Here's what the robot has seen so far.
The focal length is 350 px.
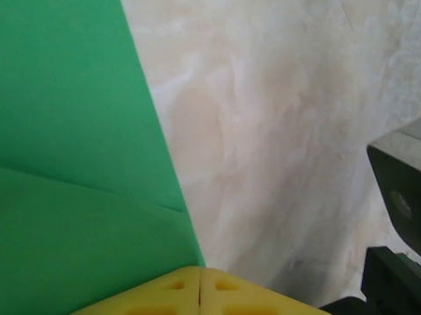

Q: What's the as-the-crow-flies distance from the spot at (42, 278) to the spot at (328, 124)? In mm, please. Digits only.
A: 132
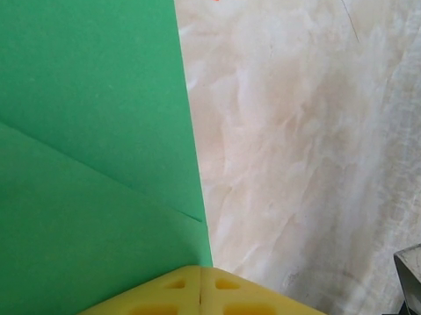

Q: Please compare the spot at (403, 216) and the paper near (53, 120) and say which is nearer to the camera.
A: paper near (53, 120)
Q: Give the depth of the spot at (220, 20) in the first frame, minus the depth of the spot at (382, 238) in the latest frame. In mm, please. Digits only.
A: -175
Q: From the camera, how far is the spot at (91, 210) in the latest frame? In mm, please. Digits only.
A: 68
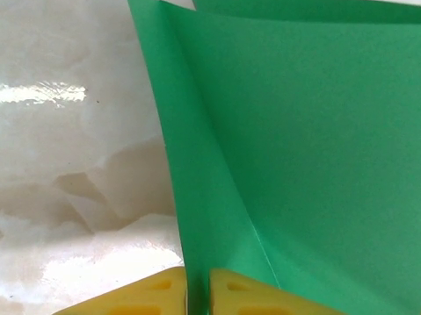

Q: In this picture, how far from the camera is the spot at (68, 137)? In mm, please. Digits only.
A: 99
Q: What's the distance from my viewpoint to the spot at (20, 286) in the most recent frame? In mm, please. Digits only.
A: 108
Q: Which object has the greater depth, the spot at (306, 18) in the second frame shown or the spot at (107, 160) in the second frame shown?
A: spot at (306, 18) in the second frame shown
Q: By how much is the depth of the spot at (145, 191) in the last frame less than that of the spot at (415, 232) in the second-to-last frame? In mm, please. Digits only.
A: 282
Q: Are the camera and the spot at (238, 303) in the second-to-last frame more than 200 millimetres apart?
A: no
